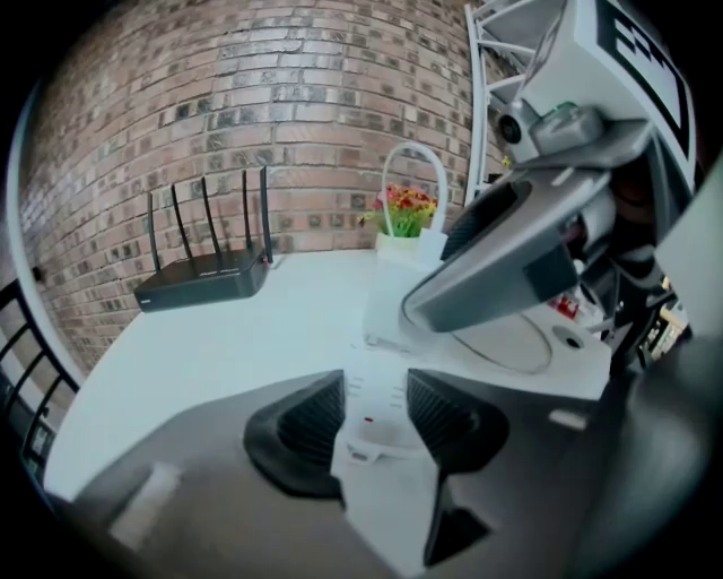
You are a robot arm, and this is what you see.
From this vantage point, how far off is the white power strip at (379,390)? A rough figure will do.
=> The camera is 5 in from the white power strip at (379,390).
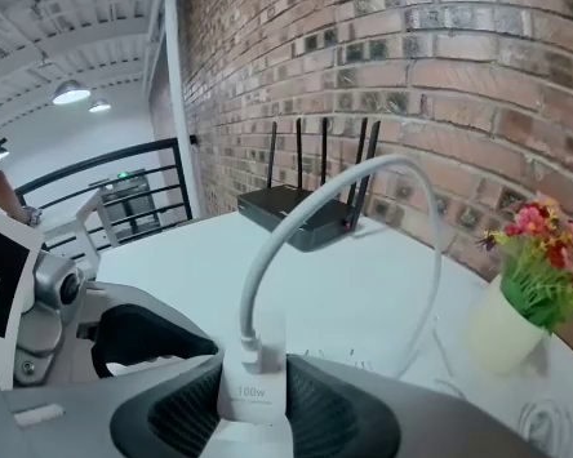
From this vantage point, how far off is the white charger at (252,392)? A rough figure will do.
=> The camera is 3 in from the white charger at (252,392).
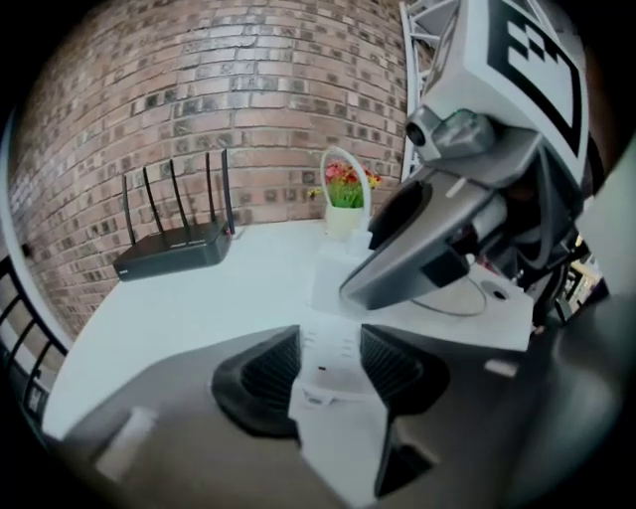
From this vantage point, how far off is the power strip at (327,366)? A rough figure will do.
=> The camera is 4 in from the power strip at (327,366).
